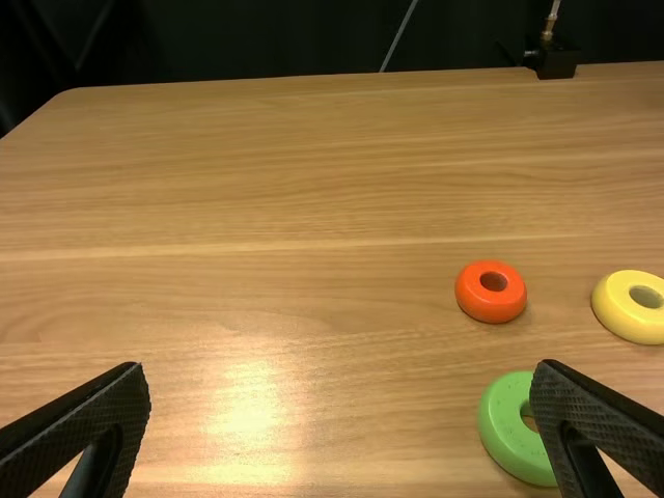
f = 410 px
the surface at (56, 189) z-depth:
38.8 centimeters
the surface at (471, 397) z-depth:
21.7 centimeters
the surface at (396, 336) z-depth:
24.9 centimeters
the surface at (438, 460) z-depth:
19.5 centimeters
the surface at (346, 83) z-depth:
54.7 centimeters
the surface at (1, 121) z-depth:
55.5 centimeters
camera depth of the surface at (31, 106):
59.2 centimeters
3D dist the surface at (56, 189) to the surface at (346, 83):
36.5 centimeters
